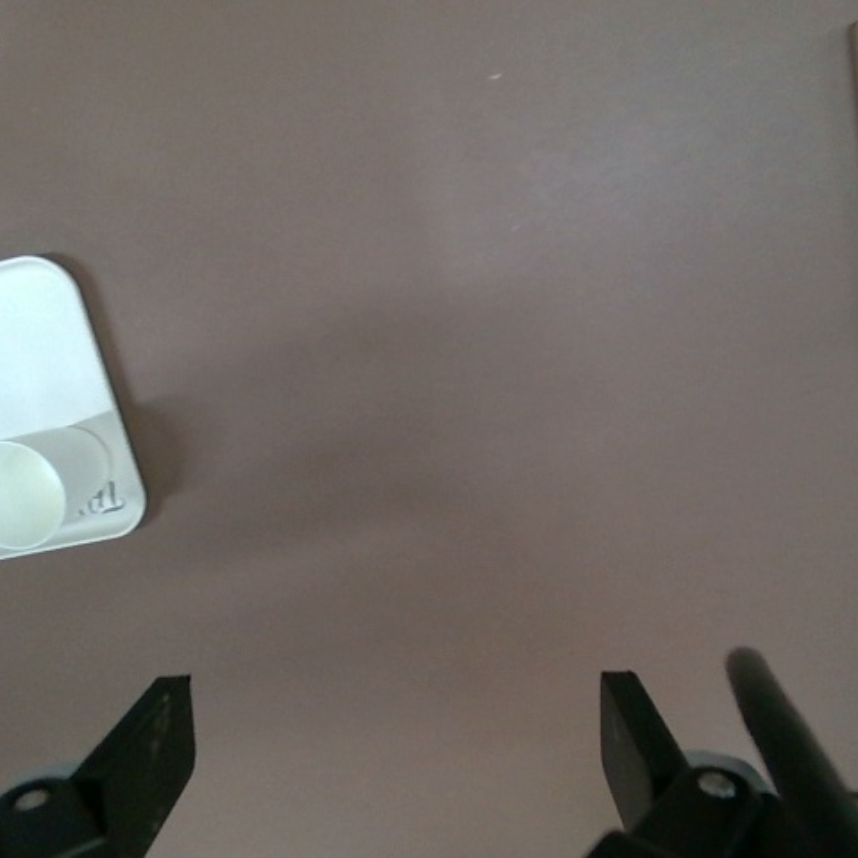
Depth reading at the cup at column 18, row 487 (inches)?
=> approximately 18.5 in
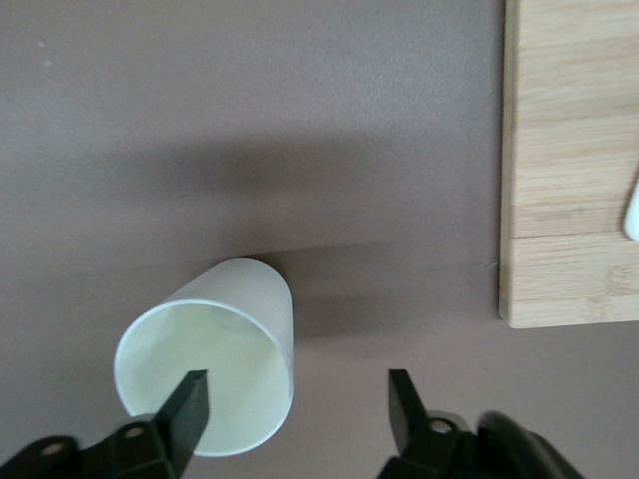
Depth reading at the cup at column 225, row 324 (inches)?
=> approximately 9.2 in
